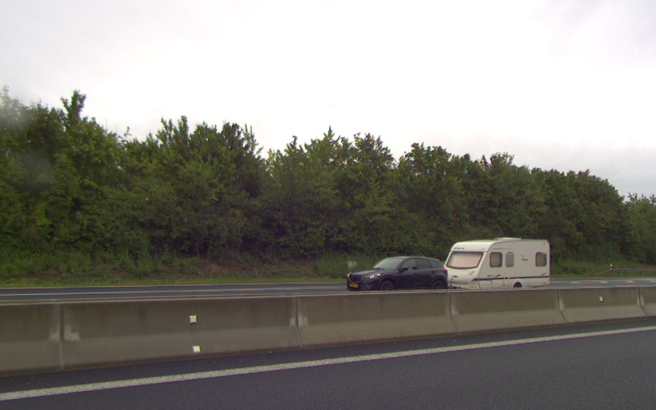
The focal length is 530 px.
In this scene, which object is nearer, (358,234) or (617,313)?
(617,313)

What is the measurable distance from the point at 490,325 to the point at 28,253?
25084 mm

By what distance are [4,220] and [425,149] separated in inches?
1525

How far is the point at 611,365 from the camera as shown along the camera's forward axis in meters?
7.44

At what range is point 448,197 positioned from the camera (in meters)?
54.7

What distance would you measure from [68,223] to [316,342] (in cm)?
2509

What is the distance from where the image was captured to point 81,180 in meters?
31.5

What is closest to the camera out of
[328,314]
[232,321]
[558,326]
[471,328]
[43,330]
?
[43,330]

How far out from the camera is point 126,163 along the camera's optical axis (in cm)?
3835

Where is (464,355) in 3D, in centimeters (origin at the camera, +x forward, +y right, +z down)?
(785, 202, 215)

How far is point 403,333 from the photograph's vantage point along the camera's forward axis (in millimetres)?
9455

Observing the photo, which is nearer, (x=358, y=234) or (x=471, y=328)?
(x=471, y=328)

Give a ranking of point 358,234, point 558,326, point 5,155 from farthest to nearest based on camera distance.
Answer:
point 358,234
point 5,155
point 558,326

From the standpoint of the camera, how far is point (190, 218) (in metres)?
32.9

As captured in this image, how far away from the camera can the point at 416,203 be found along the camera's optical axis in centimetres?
5369

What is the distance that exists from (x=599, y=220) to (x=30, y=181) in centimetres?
6344

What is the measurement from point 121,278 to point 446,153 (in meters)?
36.9

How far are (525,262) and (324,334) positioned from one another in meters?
18.6

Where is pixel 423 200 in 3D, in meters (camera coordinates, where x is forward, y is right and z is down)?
(52.30, 9.21, -0.33)

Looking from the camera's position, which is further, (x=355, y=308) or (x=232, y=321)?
(x=355, y=308)

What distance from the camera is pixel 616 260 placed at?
70.5 meters

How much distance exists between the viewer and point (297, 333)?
27.0ft

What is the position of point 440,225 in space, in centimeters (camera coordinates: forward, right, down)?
(4951, 1031, 185)
